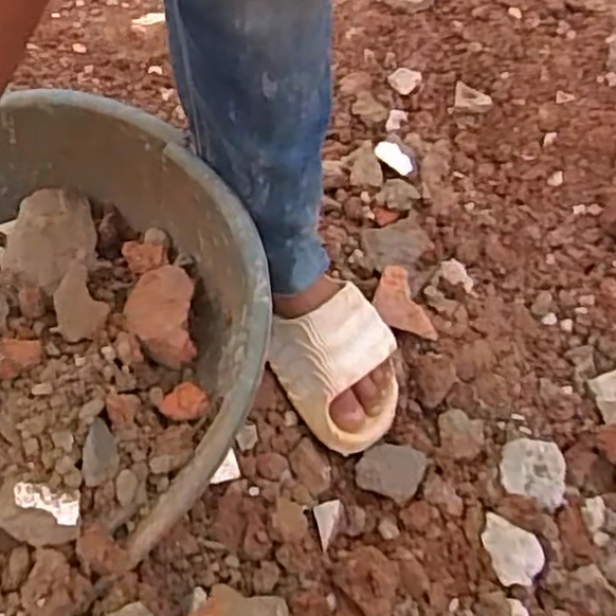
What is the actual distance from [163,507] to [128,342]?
0.15 metres

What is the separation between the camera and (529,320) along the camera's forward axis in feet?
3.10

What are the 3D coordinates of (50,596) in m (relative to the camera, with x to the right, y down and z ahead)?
(-0.202, 0.224, 0.586)

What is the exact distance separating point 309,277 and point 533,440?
0.974ft

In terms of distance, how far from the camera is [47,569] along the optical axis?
0.59 meters

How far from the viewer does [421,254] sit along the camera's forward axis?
0.91 metres

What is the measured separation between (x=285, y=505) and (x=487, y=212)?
483 mm

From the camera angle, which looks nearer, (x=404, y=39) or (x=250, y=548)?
(x=250, y=548)

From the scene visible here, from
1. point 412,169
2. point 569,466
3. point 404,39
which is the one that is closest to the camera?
point 569,466

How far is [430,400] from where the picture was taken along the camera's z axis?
841mm

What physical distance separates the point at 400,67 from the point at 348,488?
0.64m

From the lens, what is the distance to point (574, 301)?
0.98m

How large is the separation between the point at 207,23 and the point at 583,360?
1.984ft

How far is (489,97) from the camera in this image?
1.10 meters

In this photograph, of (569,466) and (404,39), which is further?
(404,39)

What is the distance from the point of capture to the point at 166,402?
68.0 cm

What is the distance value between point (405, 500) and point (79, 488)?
31.8 centimetres

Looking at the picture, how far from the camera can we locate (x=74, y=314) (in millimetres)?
664

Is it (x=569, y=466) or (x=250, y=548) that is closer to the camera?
(x=250, y=548)

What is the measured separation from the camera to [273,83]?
58.8 cm

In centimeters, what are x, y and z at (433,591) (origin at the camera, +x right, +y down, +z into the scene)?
(11.0, 25.7, 73.5)

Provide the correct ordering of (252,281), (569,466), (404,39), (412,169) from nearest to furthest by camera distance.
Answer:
(252,281) → (569,466) → (412,169) → (404,39)

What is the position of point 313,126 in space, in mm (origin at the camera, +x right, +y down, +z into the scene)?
(3, -154, 640)
